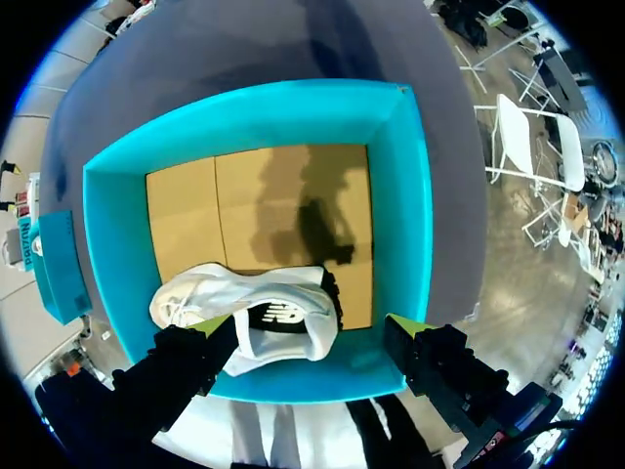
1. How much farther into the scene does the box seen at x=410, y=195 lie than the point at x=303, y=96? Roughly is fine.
Depth-wise, the box seen at x=410, y=195 exceeds the point at x=303, y=96 by 2 centimetres.
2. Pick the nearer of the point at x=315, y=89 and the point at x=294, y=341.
In this photo, of the point at x=315, y=89 and the point at x=294, y=341, the one closer to the camera is the point at x=315, y=89.
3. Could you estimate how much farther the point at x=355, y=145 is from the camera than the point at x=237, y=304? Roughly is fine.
The extra depth of the point at x=355, y=145 over the point at x=237, y=304 is 6 centimetres.
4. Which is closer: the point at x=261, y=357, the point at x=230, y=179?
Checking the point at x=261, y=357 against the point at x=230, y=179, the one with less depth is the point at x=261, y=357.
